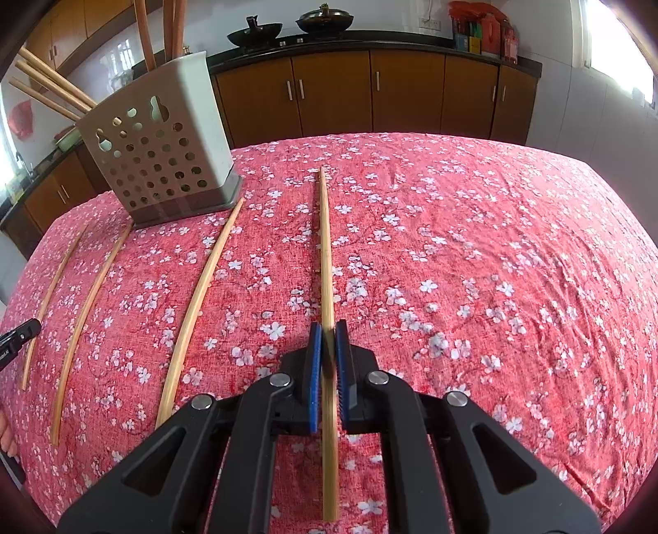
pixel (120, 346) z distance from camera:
13 centimetres
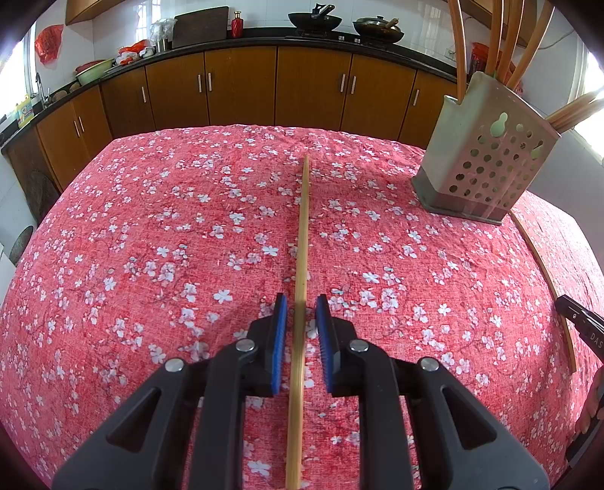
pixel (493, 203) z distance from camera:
18 centimetres
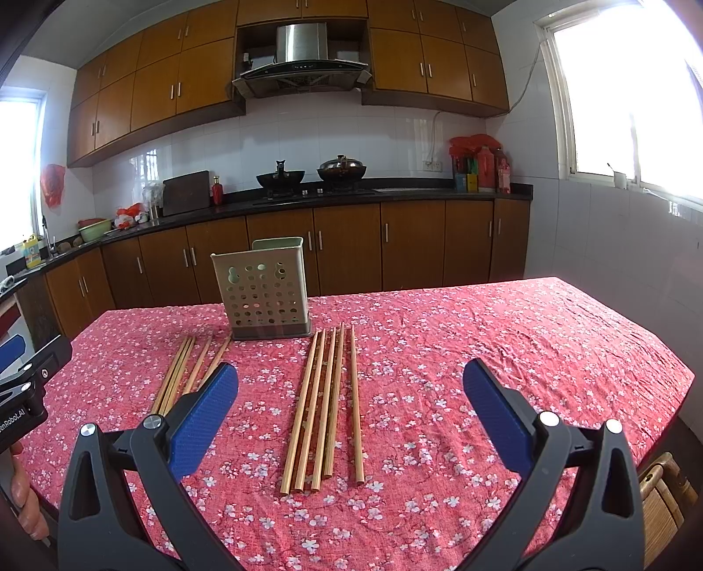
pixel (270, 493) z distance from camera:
17 centimetres
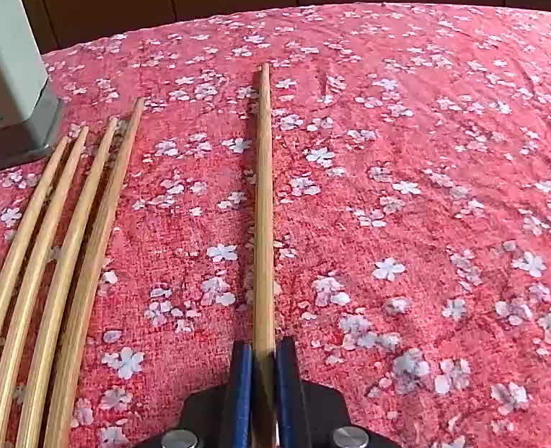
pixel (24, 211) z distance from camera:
17 centimetres
